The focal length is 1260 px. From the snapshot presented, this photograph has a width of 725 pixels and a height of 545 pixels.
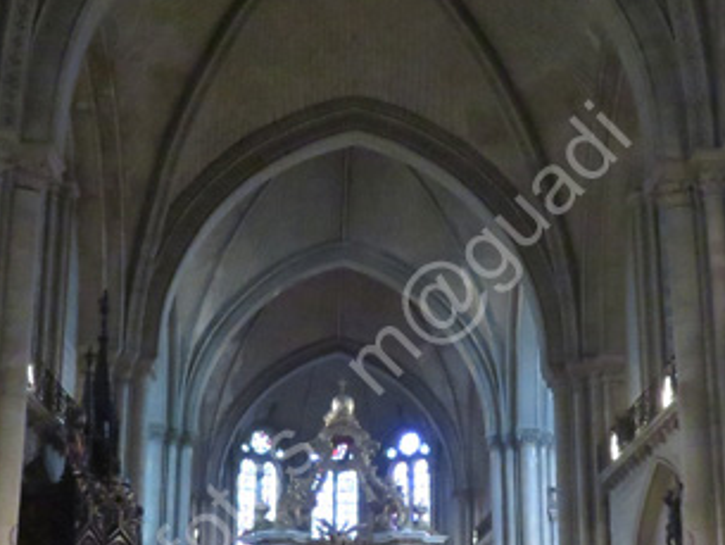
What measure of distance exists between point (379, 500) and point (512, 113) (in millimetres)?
16512

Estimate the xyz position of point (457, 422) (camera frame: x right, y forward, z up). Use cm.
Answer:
(306, 4024, -482)

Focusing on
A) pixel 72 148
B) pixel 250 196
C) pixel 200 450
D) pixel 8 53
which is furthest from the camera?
pixel 200 450

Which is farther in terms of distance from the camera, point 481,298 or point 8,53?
point 481,298

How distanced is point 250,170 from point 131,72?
3.75 m

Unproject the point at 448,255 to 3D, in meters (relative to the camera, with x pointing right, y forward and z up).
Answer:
(2.18, 32.11, 0.40)

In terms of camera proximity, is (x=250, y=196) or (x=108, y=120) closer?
(x=108, y=120)

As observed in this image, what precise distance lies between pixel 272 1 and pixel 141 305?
6351mm

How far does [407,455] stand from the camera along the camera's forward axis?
140ft

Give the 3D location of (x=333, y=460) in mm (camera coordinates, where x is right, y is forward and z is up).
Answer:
(-850, 37682, -5654)

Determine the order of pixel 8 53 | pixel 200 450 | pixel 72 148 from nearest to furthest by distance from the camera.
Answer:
pixel 8 53, pixel 72 148, pixel 200 450

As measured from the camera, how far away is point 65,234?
2138 centimetres

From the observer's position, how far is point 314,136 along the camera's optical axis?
1039 inches

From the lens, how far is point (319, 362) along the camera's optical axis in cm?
4248

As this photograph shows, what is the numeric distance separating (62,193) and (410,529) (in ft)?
59.9

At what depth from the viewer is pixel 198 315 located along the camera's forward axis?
104ft

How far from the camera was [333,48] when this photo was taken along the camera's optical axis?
83.7 feet

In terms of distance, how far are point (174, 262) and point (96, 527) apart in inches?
341

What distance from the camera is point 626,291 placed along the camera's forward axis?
2422cm

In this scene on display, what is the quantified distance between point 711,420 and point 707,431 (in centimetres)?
16

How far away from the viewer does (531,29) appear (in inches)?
912

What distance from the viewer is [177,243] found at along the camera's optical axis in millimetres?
25507
